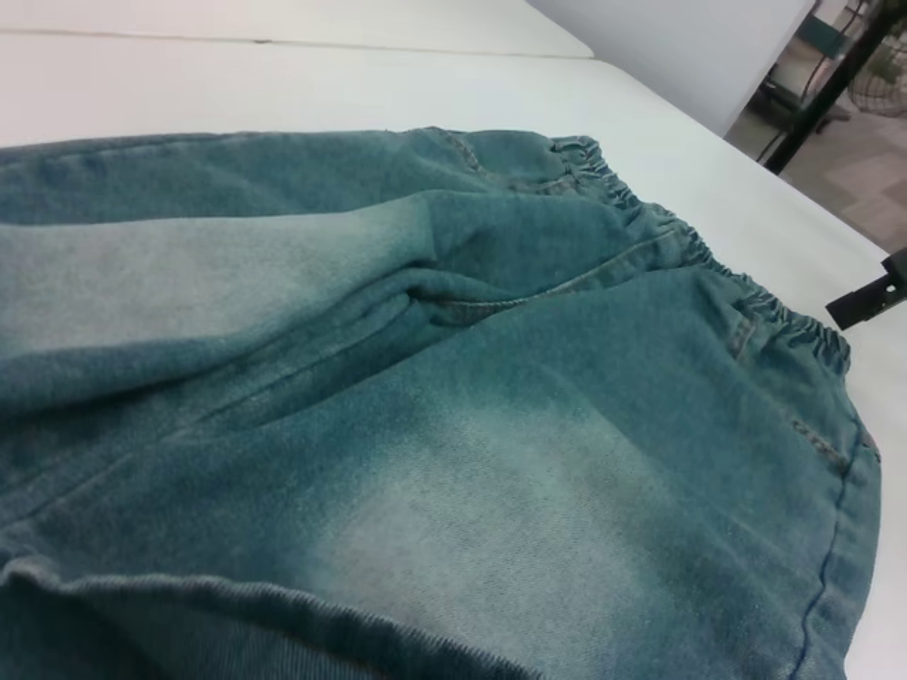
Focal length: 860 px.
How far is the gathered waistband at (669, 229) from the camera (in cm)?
51.6
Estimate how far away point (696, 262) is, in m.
0.52
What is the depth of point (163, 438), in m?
0.25
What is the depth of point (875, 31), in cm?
152.3
